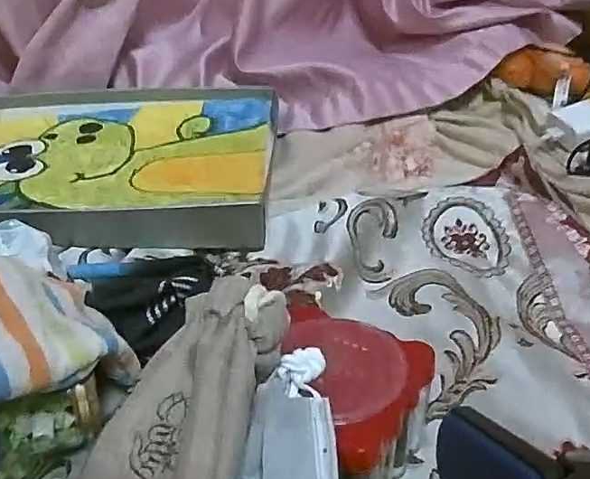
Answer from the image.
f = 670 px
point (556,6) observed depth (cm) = 63.6
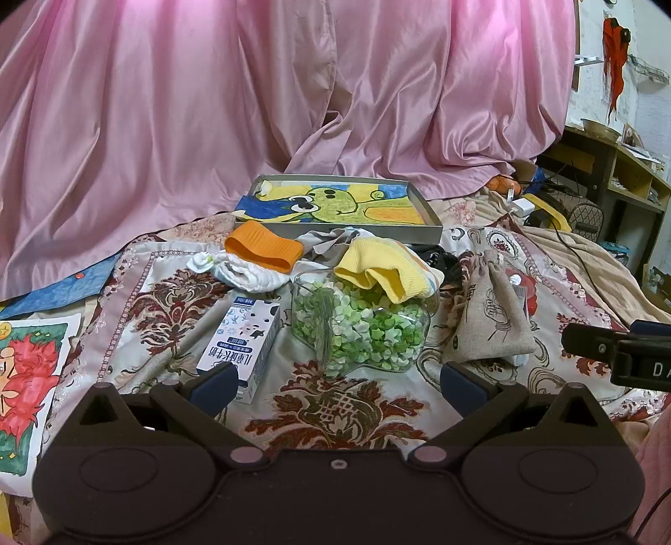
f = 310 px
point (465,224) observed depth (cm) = 65.4
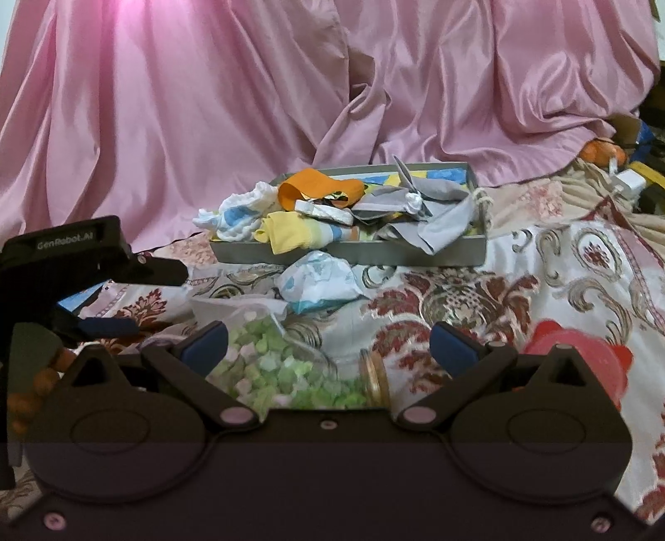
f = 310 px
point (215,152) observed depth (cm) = 60.1
